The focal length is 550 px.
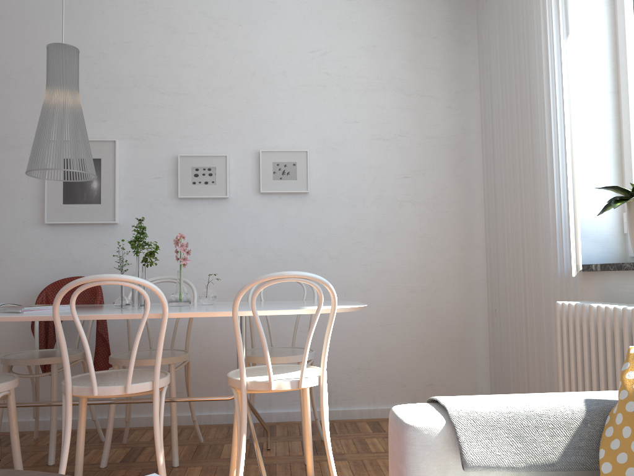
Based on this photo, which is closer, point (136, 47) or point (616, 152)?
point (616, 152)

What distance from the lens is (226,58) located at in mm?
3556

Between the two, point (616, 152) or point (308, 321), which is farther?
point (308, 321)

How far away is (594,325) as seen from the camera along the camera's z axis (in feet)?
6.67

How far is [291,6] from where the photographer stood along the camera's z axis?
11.8 ft

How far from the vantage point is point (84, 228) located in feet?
11.2

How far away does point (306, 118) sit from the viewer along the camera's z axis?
11.7 ft

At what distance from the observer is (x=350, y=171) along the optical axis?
11.7 ft

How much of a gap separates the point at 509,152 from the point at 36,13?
119 inches

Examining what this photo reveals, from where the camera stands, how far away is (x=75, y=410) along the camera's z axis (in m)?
3.36

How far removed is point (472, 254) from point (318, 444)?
5.16 feet

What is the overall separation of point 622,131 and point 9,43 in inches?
140

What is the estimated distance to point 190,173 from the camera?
11.3 ft

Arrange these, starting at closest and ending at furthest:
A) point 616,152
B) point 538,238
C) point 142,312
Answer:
point 142,312 < point 616,152 < point 538,238

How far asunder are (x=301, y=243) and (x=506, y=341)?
136cm

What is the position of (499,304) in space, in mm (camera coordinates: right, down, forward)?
(1069, 330, 3219)

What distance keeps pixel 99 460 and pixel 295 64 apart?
102 inches

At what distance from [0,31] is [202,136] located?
4.63 feet

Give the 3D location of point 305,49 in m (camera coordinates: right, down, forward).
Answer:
(-0.08, -1.29, 3.60)

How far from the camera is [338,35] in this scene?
3620 millimetres

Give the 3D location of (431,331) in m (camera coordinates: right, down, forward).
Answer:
(0.74, 0.54, 3.56)

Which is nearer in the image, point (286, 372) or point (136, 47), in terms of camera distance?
point (286, 372)

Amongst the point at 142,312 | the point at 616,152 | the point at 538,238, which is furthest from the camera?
the point at 538,238
